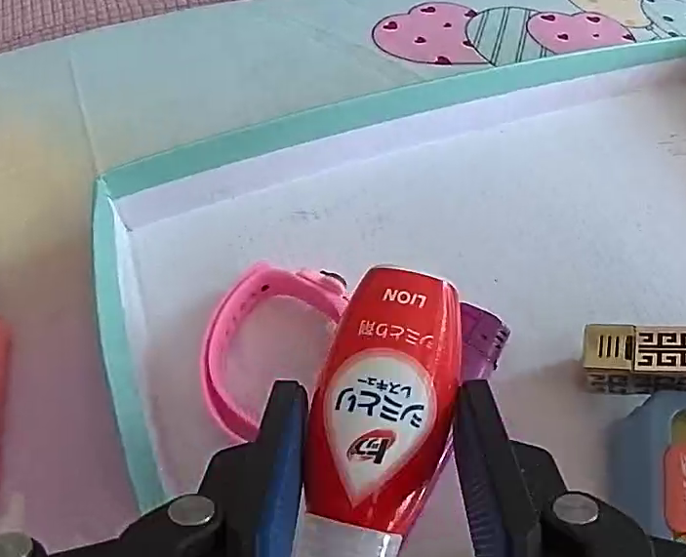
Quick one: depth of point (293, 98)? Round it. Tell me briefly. From where the picture was taken, point (293, 98) is about 25 centimetres away.
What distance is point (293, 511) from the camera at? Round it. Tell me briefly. The camera is separated from point (293, 511) by 10 centimetres.
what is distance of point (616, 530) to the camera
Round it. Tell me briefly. Point (616, 530) appears at a camera distance of 7 centimetres.
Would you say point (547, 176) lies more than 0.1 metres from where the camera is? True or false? true
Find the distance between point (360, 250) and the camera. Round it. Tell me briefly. Measured from the camera, point (360, 250) is 21 centimetres away.
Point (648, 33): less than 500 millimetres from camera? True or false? true
